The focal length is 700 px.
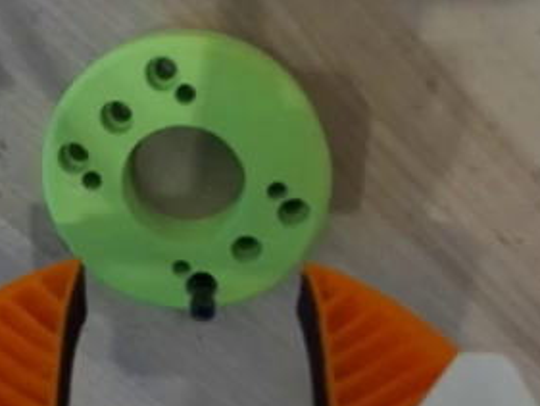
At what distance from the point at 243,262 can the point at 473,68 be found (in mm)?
87

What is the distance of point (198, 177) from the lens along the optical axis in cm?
21.7

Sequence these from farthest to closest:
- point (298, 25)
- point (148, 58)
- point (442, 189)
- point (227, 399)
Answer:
point (227, 399), point (442, 189), point (298, 25), point (148, 58)

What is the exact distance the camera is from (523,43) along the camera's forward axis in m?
0.214

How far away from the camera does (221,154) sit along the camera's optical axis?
0.215m

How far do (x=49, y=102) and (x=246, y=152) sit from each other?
0.211ft

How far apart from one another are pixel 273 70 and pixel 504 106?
7.4cm

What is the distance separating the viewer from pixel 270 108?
0.637ft

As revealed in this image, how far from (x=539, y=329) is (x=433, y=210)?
61mm

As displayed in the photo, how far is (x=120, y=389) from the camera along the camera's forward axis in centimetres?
25.6

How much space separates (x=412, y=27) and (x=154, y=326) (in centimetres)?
12.8

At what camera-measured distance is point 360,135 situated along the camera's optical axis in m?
0.222

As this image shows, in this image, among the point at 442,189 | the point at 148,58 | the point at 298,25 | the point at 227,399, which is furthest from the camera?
the point at 227,399

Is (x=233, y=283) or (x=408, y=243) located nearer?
(x=233, y=283)

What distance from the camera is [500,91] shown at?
219mm

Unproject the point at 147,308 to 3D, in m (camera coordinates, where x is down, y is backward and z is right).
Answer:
(0.037, -0.242, -0.043)

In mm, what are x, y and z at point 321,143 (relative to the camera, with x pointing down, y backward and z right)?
(-16, -199, 14)

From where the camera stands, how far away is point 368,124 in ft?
0.722

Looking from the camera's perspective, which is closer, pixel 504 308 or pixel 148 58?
pixel 148 58

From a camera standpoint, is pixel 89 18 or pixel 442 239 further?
pixel 442 239

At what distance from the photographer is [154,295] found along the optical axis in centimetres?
21.3

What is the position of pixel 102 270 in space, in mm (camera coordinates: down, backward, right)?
(21, -210, -51)

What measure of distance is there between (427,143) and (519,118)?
1.06 inches
